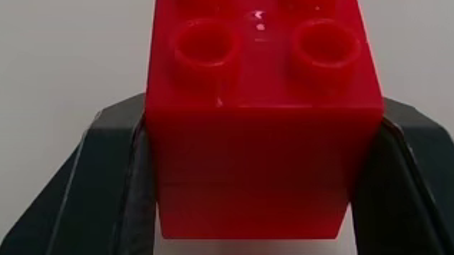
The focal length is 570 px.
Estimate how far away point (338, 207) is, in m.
0.09
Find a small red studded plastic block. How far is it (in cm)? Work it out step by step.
Position in the image: (261, 90)
Edge pixels: (146, 93), (381, 96)
Span in pixels = √((381 - 146)² + (96 - 93)²) = 235 px
Actual span ≈ 3.1 cm
Distance from the camera = focal length · actual span / span in pixels = 570 · 3.1 / 235 = 7.5 cm
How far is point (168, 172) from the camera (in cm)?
8.4
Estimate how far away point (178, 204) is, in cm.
9.0
